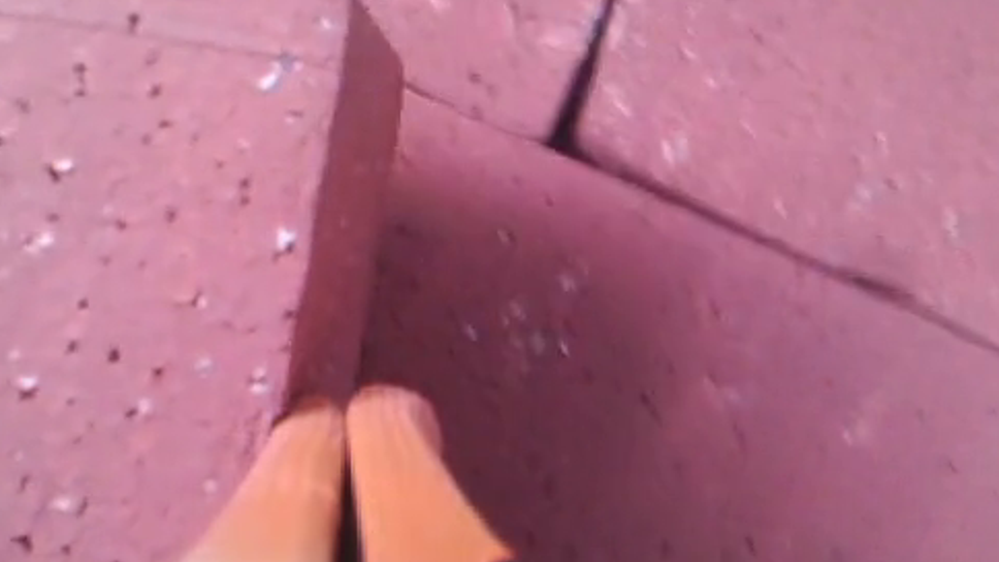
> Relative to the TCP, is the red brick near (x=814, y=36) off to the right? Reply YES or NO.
YES
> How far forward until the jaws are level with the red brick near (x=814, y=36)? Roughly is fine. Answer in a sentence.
In the gripper's forward direction, the gap from the tips to the red brick near (x=814, y=36) measures 0.09 m.
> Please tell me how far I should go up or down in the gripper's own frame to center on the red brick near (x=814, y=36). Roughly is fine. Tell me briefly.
It's 0.03 m up in the gripper's frame.
